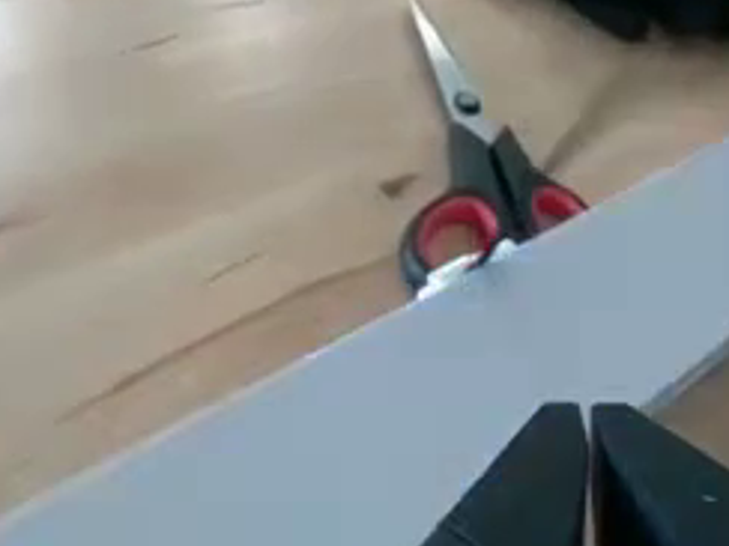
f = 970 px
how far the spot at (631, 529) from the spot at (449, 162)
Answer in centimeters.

28.6

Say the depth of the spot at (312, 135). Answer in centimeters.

35.5

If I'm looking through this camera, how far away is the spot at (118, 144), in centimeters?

33.1

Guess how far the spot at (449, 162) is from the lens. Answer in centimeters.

36.0

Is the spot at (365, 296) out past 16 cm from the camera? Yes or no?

Yes.

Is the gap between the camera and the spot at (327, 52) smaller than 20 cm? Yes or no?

No.

